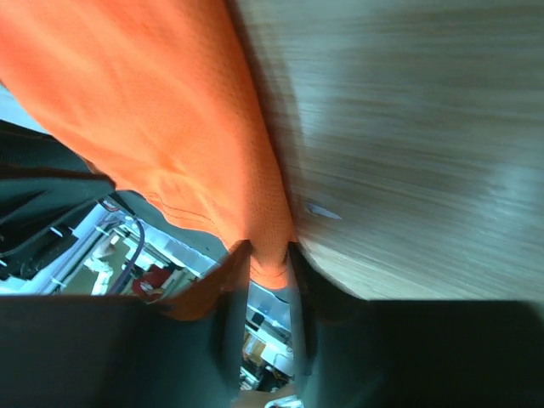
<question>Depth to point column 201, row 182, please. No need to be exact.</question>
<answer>0.14 m</answer>
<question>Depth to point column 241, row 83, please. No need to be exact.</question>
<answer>0.08 m</answer>
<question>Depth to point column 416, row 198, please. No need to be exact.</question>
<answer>0.08 m</answer>
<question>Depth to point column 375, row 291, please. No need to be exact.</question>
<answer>0.17 m</answer>
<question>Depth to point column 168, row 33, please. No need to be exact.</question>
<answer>0.07 m</answer>
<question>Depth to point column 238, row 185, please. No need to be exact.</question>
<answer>0.11 m</answer>
